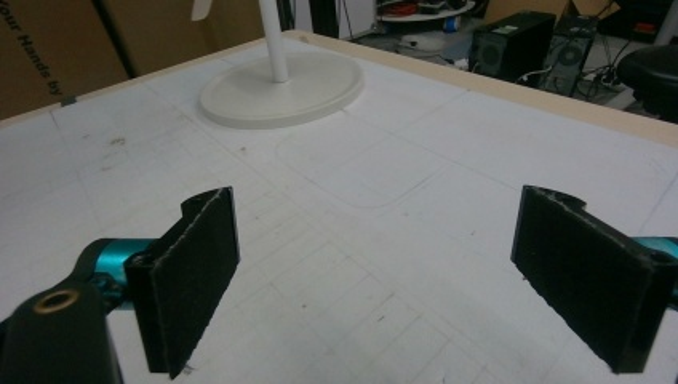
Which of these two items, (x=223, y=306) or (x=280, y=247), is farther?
(x=280, y=247)

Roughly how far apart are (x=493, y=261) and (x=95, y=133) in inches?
17.49

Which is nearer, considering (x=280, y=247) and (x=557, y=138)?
(x=280, y=247)

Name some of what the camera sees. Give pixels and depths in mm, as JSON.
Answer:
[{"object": "stand", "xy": [280, 88], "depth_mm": 423}]

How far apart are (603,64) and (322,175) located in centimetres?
223.3

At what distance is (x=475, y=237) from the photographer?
22.6 cm

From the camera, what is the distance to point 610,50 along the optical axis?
80.25 inches

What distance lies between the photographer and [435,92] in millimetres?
400

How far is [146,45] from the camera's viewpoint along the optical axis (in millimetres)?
1518

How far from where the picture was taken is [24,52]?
126.3 cm

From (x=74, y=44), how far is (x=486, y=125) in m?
1.634

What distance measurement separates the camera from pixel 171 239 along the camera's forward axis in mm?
73

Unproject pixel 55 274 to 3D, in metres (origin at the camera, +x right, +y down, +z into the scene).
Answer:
(-0.196, 0.057, 0.239)

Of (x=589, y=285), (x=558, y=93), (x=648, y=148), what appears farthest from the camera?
(x=558, y=93)

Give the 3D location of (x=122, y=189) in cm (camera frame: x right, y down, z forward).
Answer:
(-19.5, -0.3, 31.2)

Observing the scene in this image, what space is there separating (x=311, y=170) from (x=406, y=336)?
0.552 ft

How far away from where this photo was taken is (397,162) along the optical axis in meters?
0.300

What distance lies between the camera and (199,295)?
0.261 ft
